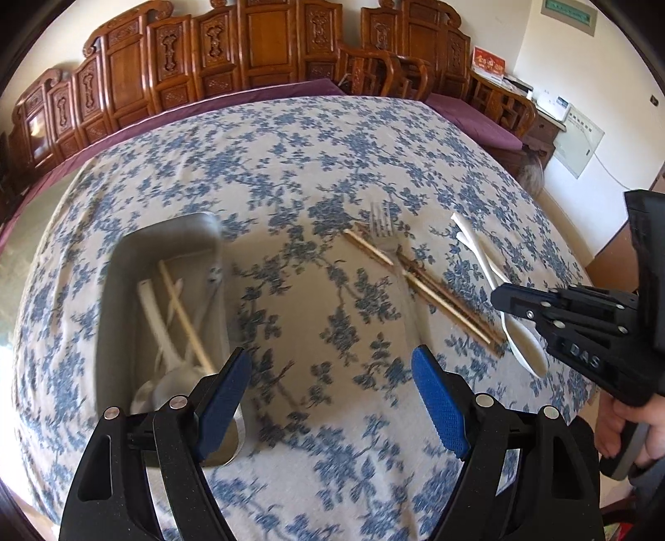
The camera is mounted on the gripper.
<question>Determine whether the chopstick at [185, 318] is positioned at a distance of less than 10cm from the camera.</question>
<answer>No.</answer>
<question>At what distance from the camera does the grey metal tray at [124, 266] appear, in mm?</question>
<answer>About 195mm.</answer>
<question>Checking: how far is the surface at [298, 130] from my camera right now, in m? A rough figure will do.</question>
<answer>About 0.41m.</answer>
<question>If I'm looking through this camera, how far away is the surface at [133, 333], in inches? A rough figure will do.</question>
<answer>About 8in.</answer>
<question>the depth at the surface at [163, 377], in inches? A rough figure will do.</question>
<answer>About 6in.</answer>
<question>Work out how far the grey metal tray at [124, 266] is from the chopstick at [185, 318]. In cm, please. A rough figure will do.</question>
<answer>About 9cm.</answer>
